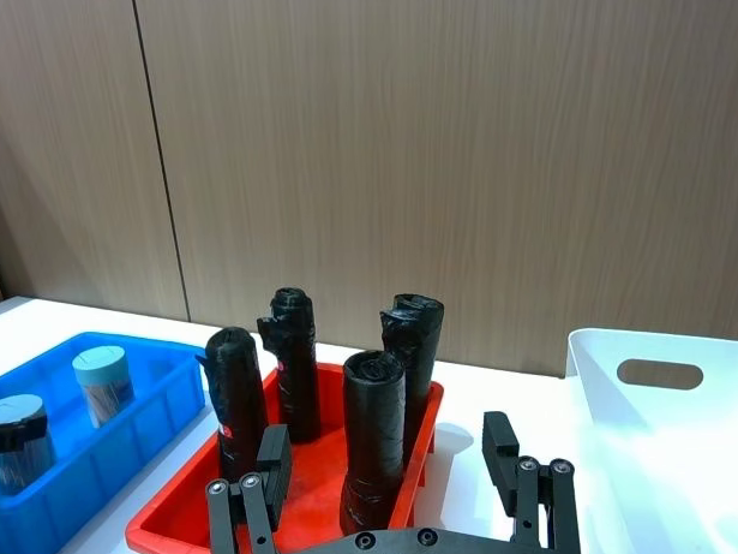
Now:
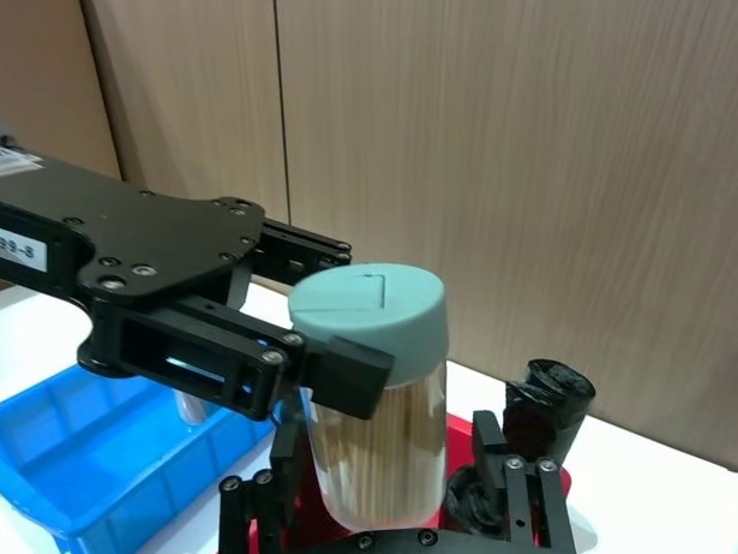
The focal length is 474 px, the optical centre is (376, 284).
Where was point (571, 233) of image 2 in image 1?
[416, 216]
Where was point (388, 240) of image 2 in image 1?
[272, 250]
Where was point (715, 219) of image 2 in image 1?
[509, 189]
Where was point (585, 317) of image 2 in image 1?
[439, 283]
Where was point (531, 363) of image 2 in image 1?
[396, 297]
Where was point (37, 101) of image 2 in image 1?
out of view
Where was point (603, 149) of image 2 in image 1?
[426, 149]
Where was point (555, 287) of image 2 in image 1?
[412, 263]
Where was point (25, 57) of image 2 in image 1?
out of view
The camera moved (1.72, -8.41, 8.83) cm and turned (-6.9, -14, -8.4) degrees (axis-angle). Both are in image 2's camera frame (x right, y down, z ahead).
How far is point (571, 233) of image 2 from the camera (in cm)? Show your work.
Same point in image 1: (416, 216)
Lens distortion: small
Without the rotation = (416, 216) rotated by (6.9, 14, 8.4) degrees = (555, 167)
Parallax in y = 167 - 233 = -66 px
Pixels from centre = 167 - 284 = -117 px
Depth = (focal length * move down - pixels from centre * move ahead) / parallax = (474 * (-8.41) - (-117) * 8.83) / (-66) = (-3986.34 - (-1033.11)) / (-66) = -2953.23 / (-66) = 44.7 cm
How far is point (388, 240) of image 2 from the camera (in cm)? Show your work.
Same point in image 1: (272, 250)
Lens distortion: small
Without the rotation = (272, 250) rotated by (6.9, 14, 8.4) degrees = (399, 187)
Parallax in y = 187 - 240 = -53 px
Pixels from centre = 187 - 284 = -97 px
Depth = (focal length * move down - pixels from centre * move ahead) / parallax = (474 * (-8.41) - (-97) * 8.83) / (-53) = (-3986.34 - (-856.51)) / (-53) = -3129.83 / (-53) = 59.1 cm
